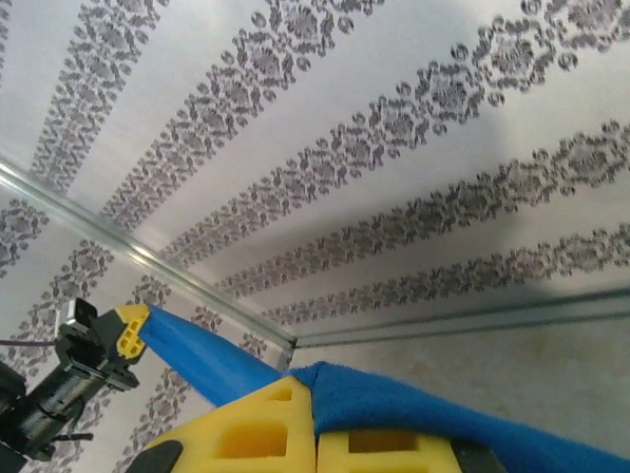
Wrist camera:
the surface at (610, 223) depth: 43.8 centimeters
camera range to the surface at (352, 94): 41.0 centimeters
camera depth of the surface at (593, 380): 46.7 centimeters
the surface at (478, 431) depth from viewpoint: 6.7 centimeters
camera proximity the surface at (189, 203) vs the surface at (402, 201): the surface at (402, 201)
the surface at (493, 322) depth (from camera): 61.1 centimeters
